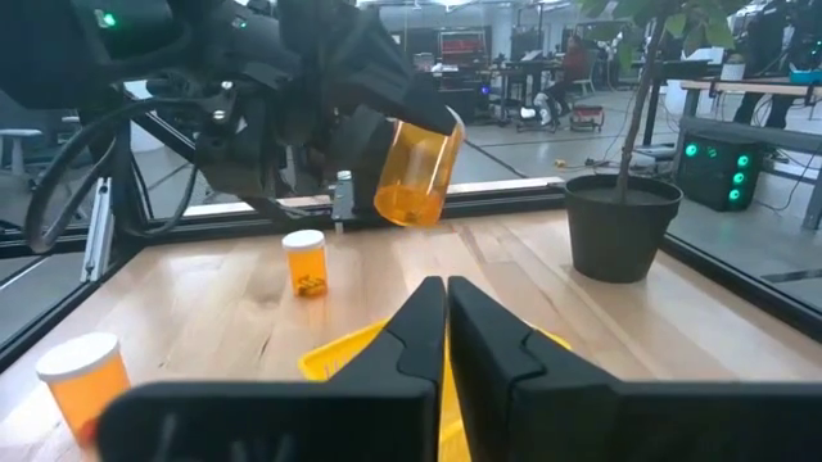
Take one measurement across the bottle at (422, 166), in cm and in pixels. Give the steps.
Physical size ≈ 3.8 cm
Endpoints: (387, 156), (450, 174)
Size in the image = √((450 - 387)² + (174 - 156)²) = 66 px
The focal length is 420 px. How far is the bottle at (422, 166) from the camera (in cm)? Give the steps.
Depth = focal length × physical size / size in the image = 420 × 3.8 / 66 = 24.2 cm
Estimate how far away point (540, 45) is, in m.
4.596
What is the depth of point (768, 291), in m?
0.406
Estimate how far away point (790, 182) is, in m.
3.033
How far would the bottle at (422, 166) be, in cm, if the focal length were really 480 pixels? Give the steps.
Depth = focal length × physical size / size in the image = 480 × 3.8 / 66 = 27.6 cm
